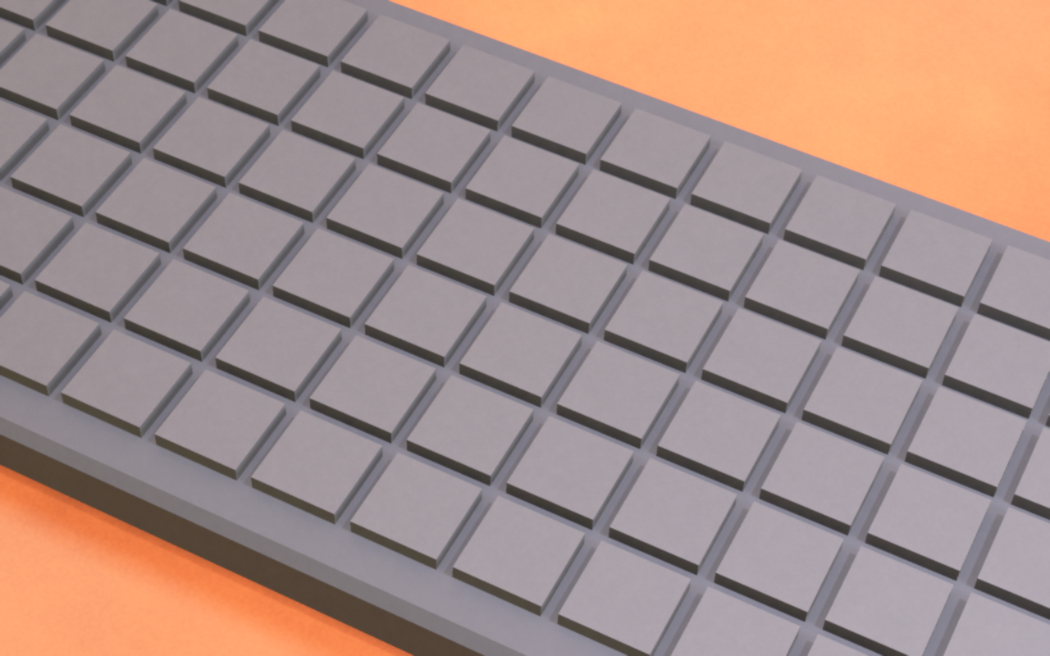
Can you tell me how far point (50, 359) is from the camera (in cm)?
36.2

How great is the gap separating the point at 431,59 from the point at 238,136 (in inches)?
1.69

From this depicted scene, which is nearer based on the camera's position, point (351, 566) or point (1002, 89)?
point (351, 566)

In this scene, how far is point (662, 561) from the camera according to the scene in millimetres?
343

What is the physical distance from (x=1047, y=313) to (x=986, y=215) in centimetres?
4.4

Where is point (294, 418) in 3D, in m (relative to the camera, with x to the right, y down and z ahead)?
(-0.040, 0.016, 0.359)

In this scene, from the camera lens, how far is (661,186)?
395mm

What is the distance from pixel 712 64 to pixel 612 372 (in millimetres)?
103

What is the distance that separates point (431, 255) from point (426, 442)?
0.043 metres

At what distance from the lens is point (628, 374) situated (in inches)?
14.33

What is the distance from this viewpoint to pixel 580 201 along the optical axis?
39.1cm

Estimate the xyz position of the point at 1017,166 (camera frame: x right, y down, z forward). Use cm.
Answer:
(10.0, -3.3, 42.4)

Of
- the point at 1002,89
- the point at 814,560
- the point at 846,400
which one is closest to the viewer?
the point at 814,560

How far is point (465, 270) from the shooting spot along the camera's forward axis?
0.379 metres

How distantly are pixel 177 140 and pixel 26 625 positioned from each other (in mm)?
100

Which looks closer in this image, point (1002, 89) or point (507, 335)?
point (507, 335)

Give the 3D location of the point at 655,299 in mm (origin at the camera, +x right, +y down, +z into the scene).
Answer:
(23, -5, 375)

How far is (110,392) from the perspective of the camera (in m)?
0.358

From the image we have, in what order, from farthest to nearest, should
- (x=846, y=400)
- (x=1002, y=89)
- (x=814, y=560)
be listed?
1. (x=1002, y=89)
2. (x=846, y=400)
3. (x=814, y=560)

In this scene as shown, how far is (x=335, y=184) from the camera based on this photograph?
0.392 meters

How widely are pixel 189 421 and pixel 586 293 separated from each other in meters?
0.074

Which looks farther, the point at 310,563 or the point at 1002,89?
the point at 1002,89

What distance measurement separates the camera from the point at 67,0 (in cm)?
42.7
